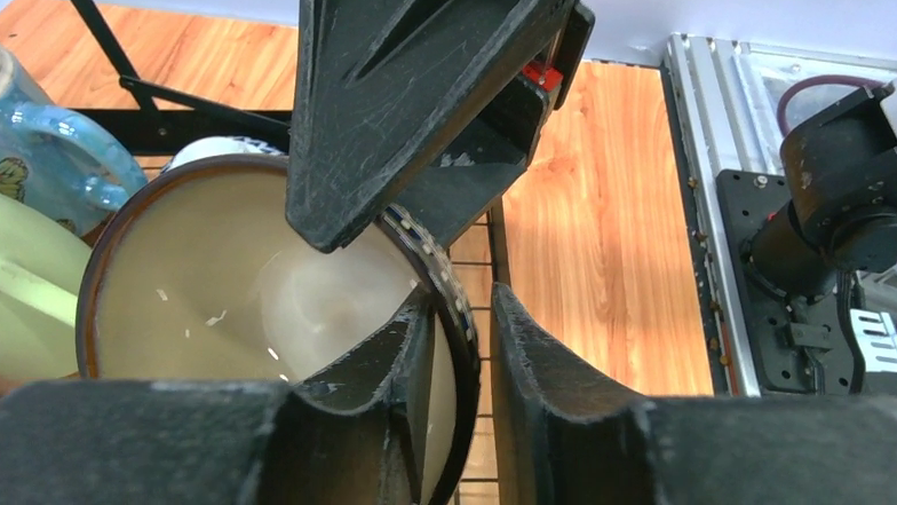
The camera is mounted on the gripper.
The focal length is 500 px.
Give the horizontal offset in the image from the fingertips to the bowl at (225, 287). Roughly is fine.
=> 8cm to the left
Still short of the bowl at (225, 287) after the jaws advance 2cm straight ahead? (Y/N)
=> N
